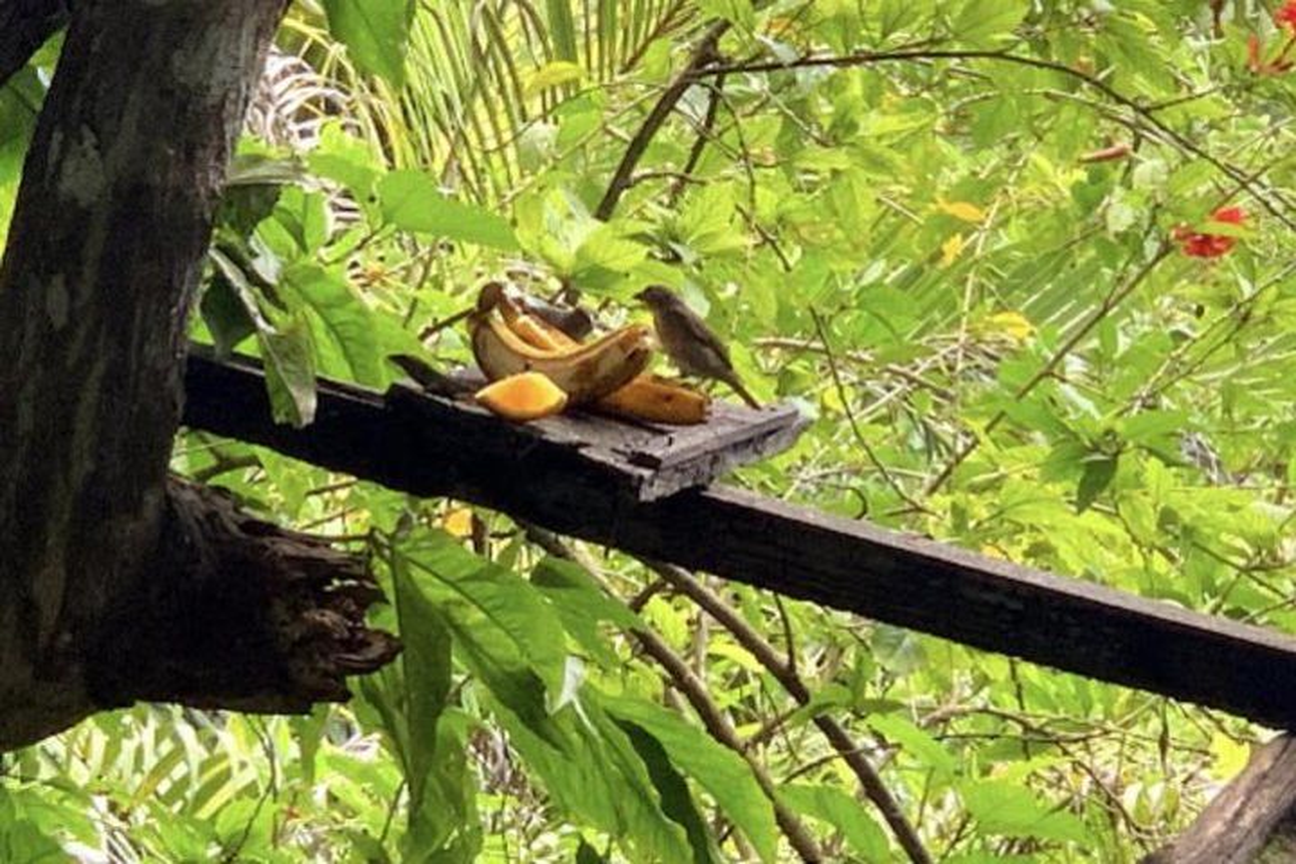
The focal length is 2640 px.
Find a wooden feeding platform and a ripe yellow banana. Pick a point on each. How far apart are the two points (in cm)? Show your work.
Wooden feeding platform: pixel (627, 440), depth ≈ 218.9 cm
Ripe yellow banana: pixel (562, 364), depth ≈ 229.1 cm
Gap across the image ≈ 8.7 cm
Depth gap = 229.1 - 218.9 = 10.2 cm
Straight-line distance = √(gap across the image² + depth gap²) = √(8.7² + 10.2²) = 13.4 cm
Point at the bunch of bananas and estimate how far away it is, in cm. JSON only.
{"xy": [569, 368], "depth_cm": 228.4}
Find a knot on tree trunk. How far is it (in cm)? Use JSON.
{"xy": [238, 616], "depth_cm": 205.9}
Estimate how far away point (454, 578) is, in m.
2.199
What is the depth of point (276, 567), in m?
2.075
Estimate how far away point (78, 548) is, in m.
1.995
